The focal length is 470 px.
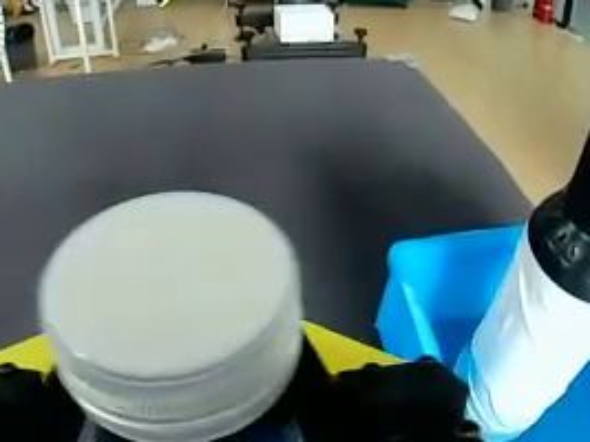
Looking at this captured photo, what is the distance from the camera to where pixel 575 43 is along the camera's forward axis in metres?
3.317

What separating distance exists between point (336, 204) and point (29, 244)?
25.7cm

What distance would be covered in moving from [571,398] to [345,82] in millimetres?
458

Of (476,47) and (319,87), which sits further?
(476,47)

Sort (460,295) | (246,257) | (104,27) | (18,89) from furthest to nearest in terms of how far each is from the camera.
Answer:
(104,27)
(18,89)
(460,295)
(246,257)

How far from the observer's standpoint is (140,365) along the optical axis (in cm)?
6.4

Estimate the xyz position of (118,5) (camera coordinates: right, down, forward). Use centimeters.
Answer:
(-149.3, -186.4, 352.9)

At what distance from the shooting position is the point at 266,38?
7.777ft

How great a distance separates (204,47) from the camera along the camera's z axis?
8.939 ft

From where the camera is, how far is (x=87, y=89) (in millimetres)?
545

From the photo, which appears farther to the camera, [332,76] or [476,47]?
[476,47]

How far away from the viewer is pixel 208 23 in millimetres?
3087

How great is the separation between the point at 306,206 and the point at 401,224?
8.1cm

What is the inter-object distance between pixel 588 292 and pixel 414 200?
0.255 meters

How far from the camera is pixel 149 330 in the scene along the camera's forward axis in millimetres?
67

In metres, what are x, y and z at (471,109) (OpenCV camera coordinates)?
(0.942, -0.550, 2.283)

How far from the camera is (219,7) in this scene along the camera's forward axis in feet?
11.156

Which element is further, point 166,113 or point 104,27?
point 104,27

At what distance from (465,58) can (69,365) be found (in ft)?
10.368

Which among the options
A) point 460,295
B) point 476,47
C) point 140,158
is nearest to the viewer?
point 460,295

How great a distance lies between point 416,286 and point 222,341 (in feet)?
0.739

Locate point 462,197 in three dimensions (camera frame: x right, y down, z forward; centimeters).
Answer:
(15.5, -1.8, 41.1)

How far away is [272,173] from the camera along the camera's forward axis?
0.426m
